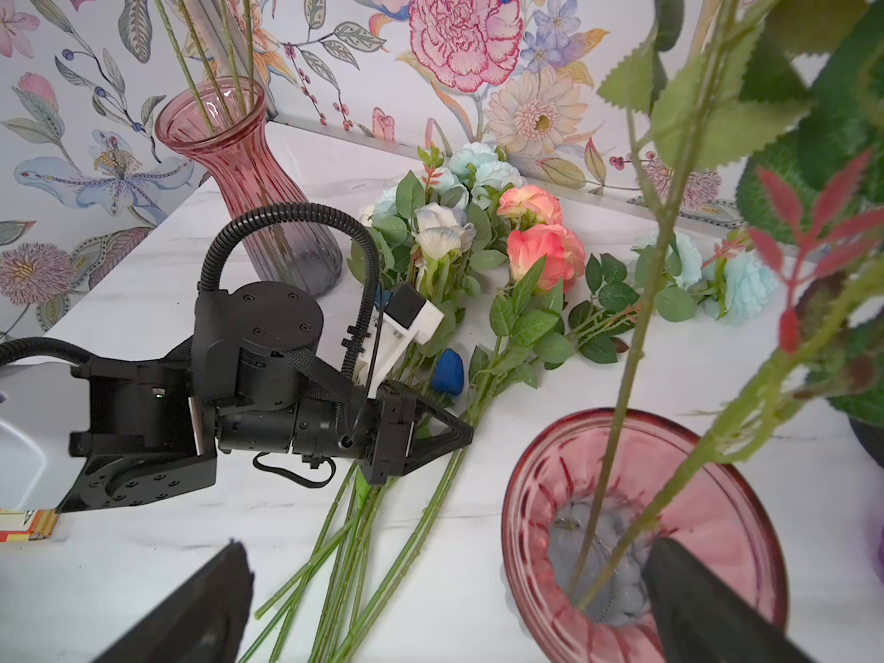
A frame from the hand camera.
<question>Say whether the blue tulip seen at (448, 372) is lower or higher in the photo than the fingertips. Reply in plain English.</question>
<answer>In the photo, the blue tulip seen at (448, 372) appears higher than the fingertips.</answer>
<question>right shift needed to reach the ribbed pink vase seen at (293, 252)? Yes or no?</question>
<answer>no</answer>
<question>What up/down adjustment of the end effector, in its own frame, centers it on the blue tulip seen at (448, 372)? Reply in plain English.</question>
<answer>The TCP, moving up or down in the gripper's own frame to center on the blue tulip seen at (448, 372), needs to go 11.4 centimeters down.</answer>
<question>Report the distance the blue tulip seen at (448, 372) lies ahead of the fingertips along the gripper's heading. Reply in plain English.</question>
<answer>The approach depth from the fingertips to the blue tulip seen at (448, 372) is about 28.4 centimeters.</answer>
